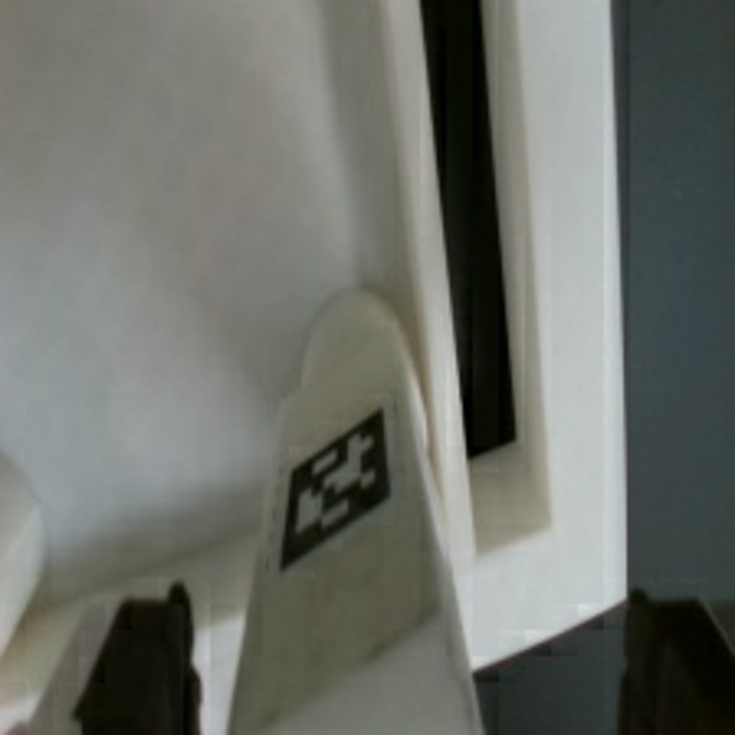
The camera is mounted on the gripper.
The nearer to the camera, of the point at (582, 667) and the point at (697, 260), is the point at (697, 260).
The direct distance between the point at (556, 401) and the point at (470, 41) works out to 5.8 centimetres.
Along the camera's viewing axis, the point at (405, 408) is 10.1 centimetres out.
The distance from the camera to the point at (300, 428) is 11.5 centimetres.
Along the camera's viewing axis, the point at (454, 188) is 14.7 centimetres out.
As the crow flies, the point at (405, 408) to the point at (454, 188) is 6.0 centimetres.
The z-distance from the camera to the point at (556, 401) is 13.0 centimetres.
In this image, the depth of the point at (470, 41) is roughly 13.9 centimetres.
